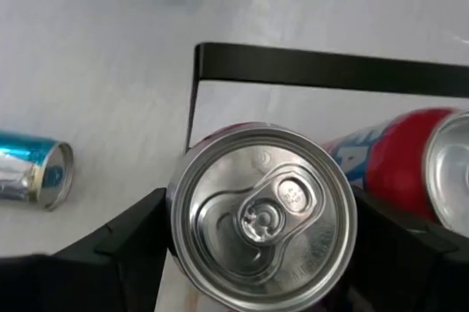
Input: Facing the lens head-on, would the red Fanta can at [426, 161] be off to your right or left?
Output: left
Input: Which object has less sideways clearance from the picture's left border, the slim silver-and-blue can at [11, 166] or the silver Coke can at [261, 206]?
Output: the slim silver-and-blue can
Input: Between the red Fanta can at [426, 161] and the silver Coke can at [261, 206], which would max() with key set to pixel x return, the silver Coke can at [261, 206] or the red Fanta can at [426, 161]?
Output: the red Fanta can
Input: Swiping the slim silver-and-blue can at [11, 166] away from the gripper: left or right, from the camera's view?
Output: left
